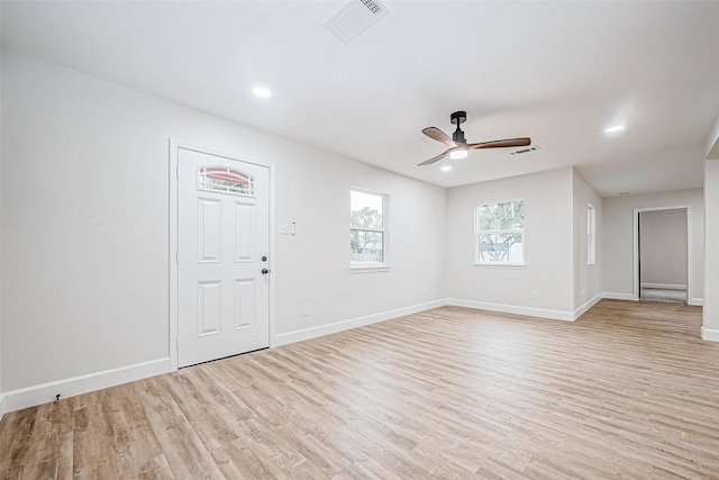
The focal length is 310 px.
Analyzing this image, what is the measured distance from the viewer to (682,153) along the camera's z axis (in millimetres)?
4457

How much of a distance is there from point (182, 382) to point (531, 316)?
5.44m

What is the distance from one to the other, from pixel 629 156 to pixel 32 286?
23.2ft

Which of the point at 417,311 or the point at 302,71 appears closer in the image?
the point at 302,71

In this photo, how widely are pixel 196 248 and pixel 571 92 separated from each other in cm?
387

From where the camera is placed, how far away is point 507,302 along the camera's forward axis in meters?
5.92

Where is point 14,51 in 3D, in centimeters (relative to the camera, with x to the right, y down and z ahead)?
(-254, -139, 229)

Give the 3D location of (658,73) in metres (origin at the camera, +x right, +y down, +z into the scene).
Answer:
(2.38, -1.32, 2.47)

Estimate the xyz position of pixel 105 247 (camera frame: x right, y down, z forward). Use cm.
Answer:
(-217, 7, 265)

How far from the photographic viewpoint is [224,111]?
3.27m

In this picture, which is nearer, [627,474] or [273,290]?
[627,474]

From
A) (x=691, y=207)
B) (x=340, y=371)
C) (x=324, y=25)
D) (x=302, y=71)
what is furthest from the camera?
(x=691, y=207)

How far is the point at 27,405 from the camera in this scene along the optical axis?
229cm

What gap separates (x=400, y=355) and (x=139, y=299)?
2653mm

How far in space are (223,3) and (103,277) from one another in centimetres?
233

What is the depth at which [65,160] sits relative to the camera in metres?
2.49

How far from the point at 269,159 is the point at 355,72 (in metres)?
1.69

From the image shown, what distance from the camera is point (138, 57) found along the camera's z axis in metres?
2.37

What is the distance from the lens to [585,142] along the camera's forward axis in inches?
159

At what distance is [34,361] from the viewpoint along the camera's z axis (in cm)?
234

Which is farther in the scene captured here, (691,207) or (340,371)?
(691,207)

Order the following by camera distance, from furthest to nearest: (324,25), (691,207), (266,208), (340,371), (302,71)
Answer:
(691,207)
(266,208)
(340,371)
(302,71)
(324,25)

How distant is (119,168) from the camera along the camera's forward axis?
2.74m
